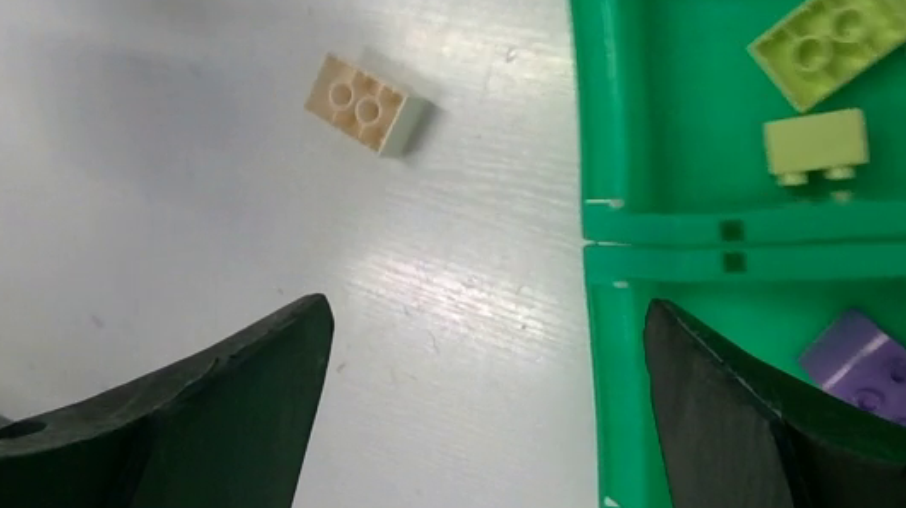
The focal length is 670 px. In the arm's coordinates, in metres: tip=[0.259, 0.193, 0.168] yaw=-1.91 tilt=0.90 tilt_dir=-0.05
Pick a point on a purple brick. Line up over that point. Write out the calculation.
Purple brick: at (889, 374)
Going straight down, the gripper lands at: (594, 272)
Error right in the image ≈ 0.104 m
Error up in the image ≈ -0.036 m
Image right, in the arm's axes = (cos(yaw), sin(yaw)) = (cos(-1.91), sin(-1.91)) = (-0.333, -0.943)
Image up, in the arm's axes = (-sin(yaw), cos(yaw)) = (0.943, -0.333)
Move = error right × image right + error up × image up = 0.104 × (-0.333, -0.943) + (-0.036) × (0.943, -0.333) = (-0.069, -0.086) m
Goal = tip + move = (0.259, 0.193) + (-0.069, -0.086) = (0.190, 0.107) m
Length of the move = √((-0.069)² + (-0.086)²) = 0.110 m
Lined up before the move (within 0.02 m)? 0.110 ≥ 0.02, so no
